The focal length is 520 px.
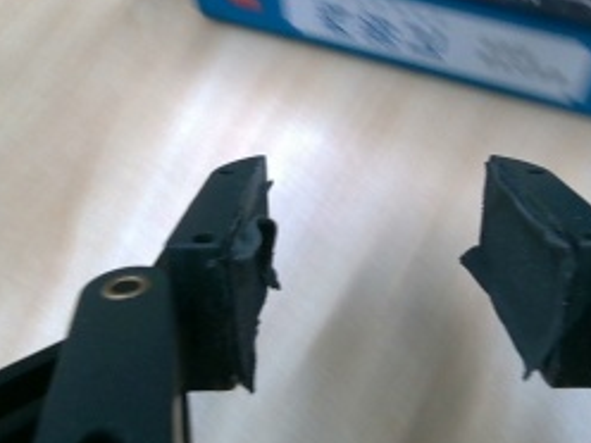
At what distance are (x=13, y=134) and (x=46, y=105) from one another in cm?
1.4

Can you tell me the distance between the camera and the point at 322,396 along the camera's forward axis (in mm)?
117

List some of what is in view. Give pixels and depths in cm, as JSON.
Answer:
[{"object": "colourful book", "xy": [504, 39], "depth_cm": 12.2}]

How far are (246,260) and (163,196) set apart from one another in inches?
3.08

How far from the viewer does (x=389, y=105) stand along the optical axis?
147 mm

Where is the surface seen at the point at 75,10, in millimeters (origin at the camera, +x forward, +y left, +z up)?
(193, 79, 77)

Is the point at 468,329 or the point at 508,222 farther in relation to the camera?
the point at 468,329

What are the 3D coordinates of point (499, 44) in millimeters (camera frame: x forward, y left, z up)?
(124, -51, 44)

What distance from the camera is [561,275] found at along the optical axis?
72 mm

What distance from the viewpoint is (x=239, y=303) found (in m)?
0.077

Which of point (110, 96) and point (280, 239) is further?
point (110, 96)

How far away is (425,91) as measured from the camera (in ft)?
0.481

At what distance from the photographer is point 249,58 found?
0.166 meters

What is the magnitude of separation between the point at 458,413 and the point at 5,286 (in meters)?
0.122

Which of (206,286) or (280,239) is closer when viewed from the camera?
(206,286)

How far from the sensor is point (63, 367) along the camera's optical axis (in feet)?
0.198

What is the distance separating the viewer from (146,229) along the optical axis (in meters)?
0.146

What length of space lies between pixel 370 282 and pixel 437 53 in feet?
0.214
